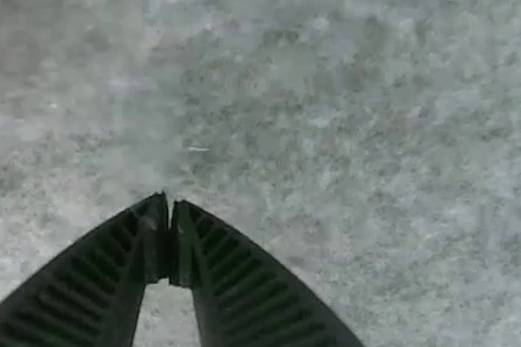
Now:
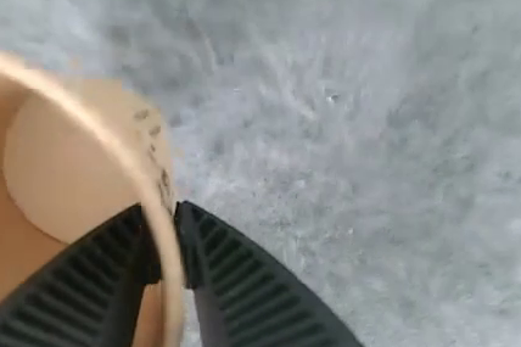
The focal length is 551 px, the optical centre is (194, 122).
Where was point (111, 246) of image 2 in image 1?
on the gripper
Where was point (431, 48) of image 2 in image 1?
out of view
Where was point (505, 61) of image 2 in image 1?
out of view
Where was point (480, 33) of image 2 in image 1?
out of view
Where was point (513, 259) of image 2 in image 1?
out of view
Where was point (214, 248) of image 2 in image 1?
on the gripper
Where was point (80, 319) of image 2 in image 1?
on the gripper
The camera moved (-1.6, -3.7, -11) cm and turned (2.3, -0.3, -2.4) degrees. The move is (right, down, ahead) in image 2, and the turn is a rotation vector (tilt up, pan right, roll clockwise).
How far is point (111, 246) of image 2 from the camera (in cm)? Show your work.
Match in image 1: it moves with the camera, so can't triangulate
Estimated depth ≈ 11.2 cm
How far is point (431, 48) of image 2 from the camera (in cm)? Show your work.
Match in image 1: out of view, so can't triangulate
Estimated depth ≈ 22.1 cm
